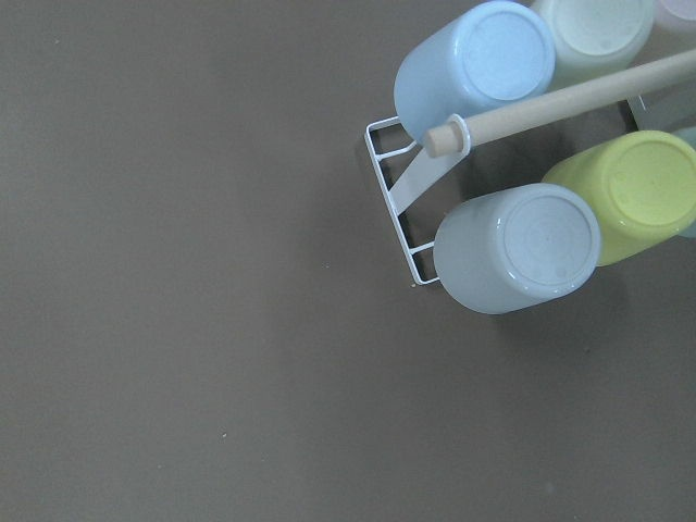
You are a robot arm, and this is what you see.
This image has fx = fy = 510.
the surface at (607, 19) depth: 25.9 centimetres
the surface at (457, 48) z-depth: 24.9 centimetres
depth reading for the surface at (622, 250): 27.5 centimetres
